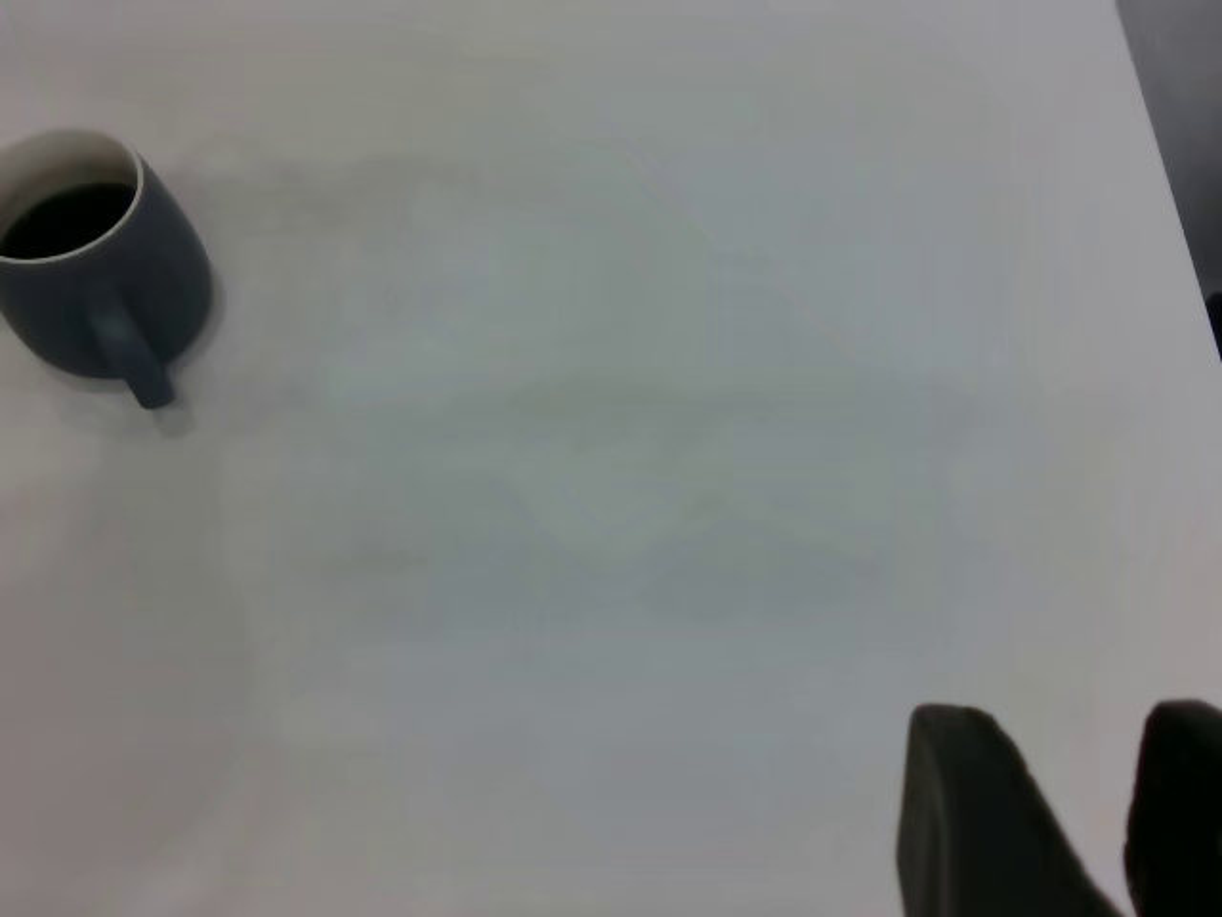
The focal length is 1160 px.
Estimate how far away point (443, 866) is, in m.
0.44
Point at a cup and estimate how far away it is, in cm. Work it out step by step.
Pixel: (98, 249)
Opposite edges: (106, 136), (106, 379)
Size in the image = 379 - 136 = 243 px
True size ~ 10.8 cm
Depth = focal length * true size / size in the image = 1160 * 10.8 / 243 = 51.6 cm
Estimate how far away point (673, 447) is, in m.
0.54
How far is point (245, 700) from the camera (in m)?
0.47
